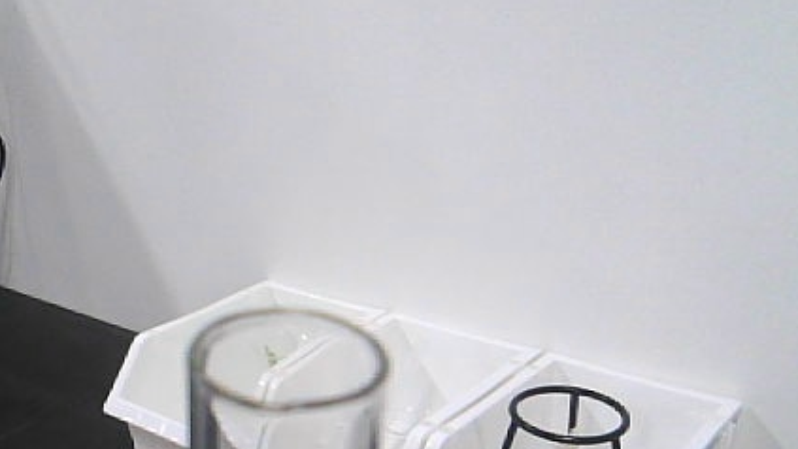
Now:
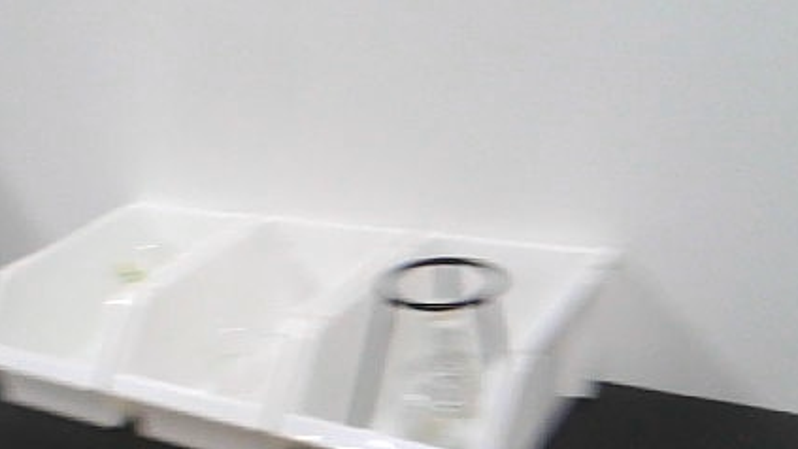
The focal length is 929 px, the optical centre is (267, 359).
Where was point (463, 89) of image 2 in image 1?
[608, 230]
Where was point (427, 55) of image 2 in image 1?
[577, 193]
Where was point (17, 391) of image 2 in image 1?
[142, 448]
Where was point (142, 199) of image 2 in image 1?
[277, 279]
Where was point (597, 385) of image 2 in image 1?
out of view
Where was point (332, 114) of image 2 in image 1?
[476, 232]
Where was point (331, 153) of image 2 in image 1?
[468, 267]
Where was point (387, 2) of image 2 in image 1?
[545, 140]
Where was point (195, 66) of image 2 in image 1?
[349, 169]
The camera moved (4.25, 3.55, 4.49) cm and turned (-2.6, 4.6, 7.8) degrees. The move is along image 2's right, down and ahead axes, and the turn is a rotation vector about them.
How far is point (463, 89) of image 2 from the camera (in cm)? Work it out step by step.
In image 1: (608, 230)
Lens distortion: small
Corrected for the turn = (608, 230) rotated by (2.6, -4.6, -7.8) degrees = (505, 151)
Disparity in y = 151 - 89 = 62 px
Pixels from centre = 151 - 359 = -208 px
Depth = (focal length * move down - pixels from centre * move ahead) / disparity = (929 * 3.55 - (-208) * 4.49) / 62 = (3297.95 - (-933.92)) / 62 = 4231.87 / 62 = 68.3 cm
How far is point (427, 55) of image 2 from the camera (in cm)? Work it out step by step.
In image 1: (577, 193)
Lens distortion: small
Corrected for the turn = (577, 193) rotated by (2.6, -4.6, -7.8) degrees = (471, 118)
Disparity in y = 118 - 55 = 63 px
Pixels from centre = 118 - 359 = -241 px
Depth = (focal length * move down - pixels from centre * move ahead) / disparity = (929 * 3.55 - (-241) * 4.49) / 63 = (3297.95 - (-1082.09)) / 63 = 4380.04 / 63 = 69.5 cm
